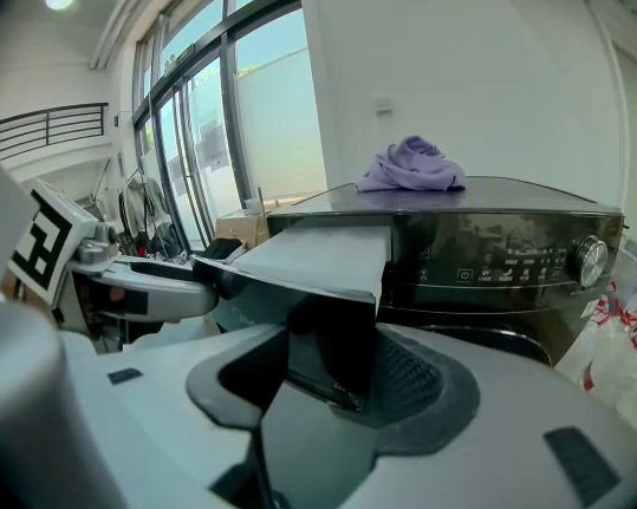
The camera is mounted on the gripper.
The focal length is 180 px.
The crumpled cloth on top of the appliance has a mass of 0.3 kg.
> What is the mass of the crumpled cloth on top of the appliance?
The crumpled cloth has a mass of 0.3 kg.
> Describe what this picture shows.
A gripper is in front of a dark washing-machine-like appliance with its detergent drawer pulled out and a cloth on top, in a bright room with tall windows and a railing in the background.
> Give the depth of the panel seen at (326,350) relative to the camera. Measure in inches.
The panel seen at (326,350) sits about 4.1 inches away.
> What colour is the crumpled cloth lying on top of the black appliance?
The cloth is purple.
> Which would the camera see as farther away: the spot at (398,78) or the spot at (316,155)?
The spot at (316,155) is further away.
